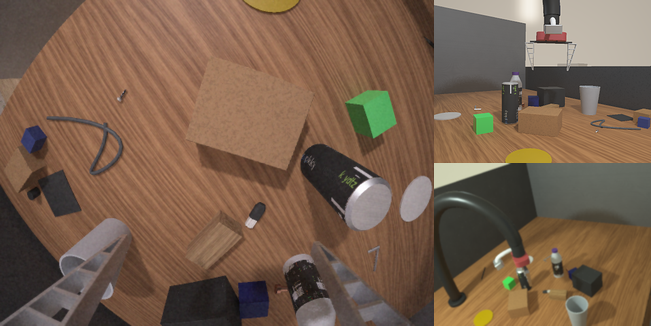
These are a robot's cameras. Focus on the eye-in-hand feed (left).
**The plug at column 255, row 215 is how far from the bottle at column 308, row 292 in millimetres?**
Approximately 137 millimeters

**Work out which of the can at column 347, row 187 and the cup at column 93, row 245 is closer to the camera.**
The can

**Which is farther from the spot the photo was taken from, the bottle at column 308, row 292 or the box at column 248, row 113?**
The bottle

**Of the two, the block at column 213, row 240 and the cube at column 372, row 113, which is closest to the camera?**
The cube

